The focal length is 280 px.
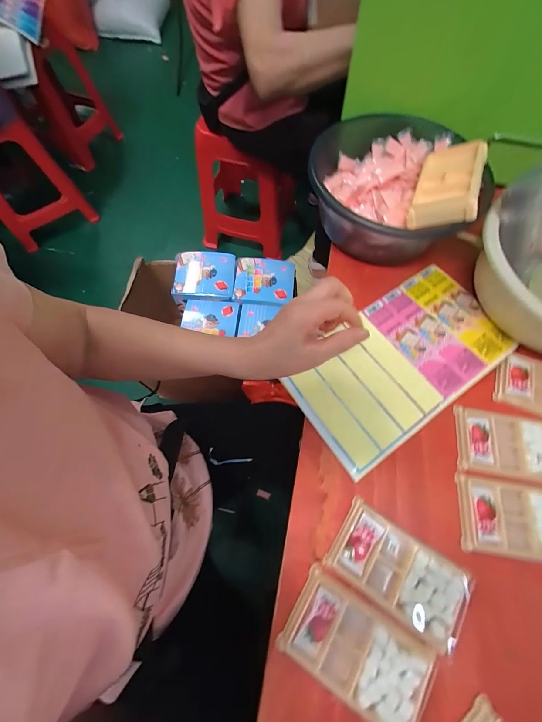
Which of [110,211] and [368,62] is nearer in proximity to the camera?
[368,62]

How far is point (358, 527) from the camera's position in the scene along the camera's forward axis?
0.313 metres

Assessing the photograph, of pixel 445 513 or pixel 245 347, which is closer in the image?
pixel 245 347

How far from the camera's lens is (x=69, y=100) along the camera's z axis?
1399 mm

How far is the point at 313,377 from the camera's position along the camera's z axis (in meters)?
0.395

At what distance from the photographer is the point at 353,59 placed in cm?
44.3

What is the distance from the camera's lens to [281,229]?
1.119 metres

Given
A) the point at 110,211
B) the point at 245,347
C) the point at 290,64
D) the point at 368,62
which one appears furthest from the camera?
the point at 110,211

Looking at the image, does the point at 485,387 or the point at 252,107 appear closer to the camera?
the point at 485,387

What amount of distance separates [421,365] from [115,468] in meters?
0.393

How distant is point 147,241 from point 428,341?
1820mm

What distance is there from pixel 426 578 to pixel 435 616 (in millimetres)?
32

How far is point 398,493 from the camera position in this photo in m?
0.362

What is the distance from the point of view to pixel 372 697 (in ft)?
0.848

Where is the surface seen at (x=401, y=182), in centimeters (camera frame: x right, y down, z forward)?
(21.8, -29.8, 46.5)

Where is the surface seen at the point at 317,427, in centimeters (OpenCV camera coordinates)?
(6.0, 8.7, 36.1)

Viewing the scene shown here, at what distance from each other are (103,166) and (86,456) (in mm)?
1891

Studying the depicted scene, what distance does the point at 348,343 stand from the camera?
283mm

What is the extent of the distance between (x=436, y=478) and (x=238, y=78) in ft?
3.138

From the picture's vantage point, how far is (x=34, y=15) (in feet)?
3.511

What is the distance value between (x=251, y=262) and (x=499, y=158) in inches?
21.93

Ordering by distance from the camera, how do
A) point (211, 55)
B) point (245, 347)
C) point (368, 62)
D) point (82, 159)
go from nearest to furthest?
point (245, 347) < point (368, 62) < point (211, 55) < point (82, 159)

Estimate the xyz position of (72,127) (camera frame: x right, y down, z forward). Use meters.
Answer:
(-0.946, -1.113, 1.329)
